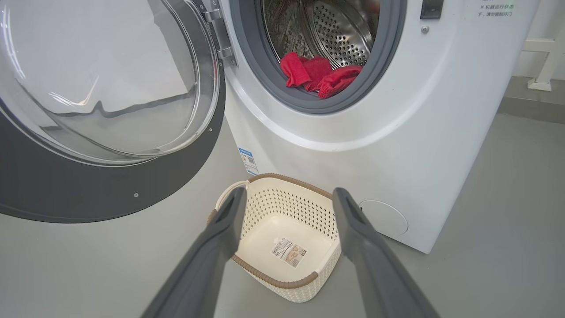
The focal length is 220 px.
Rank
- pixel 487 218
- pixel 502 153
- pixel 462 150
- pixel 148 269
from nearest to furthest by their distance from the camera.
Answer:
1. pixel 462 150
2. pixel 487 218
3. pixel 148 269
4. pixel 502 153

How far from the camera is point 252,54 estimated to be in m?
0.448

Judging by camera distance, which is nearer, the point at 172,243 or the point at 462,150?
the point at 462,150

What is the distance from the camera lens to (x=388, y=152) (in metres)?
0.353

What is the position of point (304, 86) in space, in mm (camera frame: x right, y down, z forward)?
(49, -163, 474)

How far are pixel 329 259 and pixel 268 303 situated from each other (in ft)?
0.623

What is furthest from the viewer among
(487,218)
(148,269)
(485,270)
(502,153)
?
(502,153)

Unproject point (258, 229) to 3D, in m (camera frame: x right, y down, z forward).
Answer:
(-0.065, 0.187, 0.583)

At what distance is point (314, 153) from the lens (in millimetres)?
470

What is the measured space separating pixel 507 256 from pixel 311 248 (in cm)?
39.8

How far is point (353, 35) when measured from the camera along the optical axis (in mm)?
578

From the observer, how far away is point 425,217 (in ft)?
1.243

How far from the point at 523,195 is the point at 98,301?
1078 millimetres

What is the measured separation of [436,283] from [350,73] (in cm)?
44.0

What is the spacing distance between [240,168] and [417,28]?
2.233ft

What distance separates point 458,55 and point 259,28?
14.48 inches

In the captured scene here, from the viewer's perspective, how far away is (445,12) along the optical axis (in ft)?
0.738

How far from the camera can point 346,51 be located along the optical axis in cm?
59.9

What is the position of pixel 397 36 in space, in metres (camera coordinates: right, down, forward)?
(0.148, -0.158, 0.269)

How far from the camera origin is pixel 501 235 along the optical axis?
0.449 m

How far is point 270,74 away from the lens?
0.471m

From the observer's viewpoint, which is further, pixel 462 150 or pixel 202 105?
pixel 202 105

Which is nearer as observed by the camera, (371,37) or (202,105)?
(202,105)
